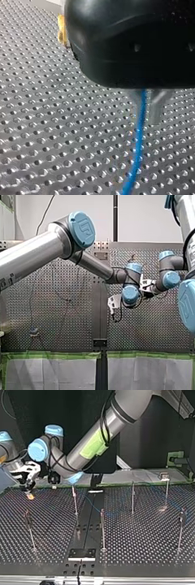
So how far away from us is the spot at (44, 31) in this picture in metres? Use a full sentence.
The estimated depth of the spot at (44, 31) from the camera is 0.541 metres.

Please tell me the depth of the spot at (8, 184) as seen from the camera. [metres] Use a full sentence.
The spot at (8, 184) has a depth from the camera of 0.255 metres.

Q: distance between the spot at (6, 9) and the spot at (32, 132) in metres? Use a full sentence.
The Euclidean distance from the spot at (6, 9) to the spot at (32, 132) measures 0.381 metres.

which is deeper the spot at (150, 149) or the spot at (6, 9)
Use a full sentence.
When the spot at (150, 149) and the spot at (6, 9) are compared by camera distance, the farther is the spot at (6, 9).

What's the distance from my viewpoint to the spot at (192, 106) in metres? Use a full sentence.
The z-distance from the camera to the spot at (192, 106) is 0.428 metres.

Say whether the spot at (32, 132) is located less than 0.2 metres from the camera that shot this. True or false?
False.

How far back from the lens is the spot at (41, 145) in metres? Use a full sentence.
The z-distance from the camera to the spot at (41, 145) is 0.301 metres.

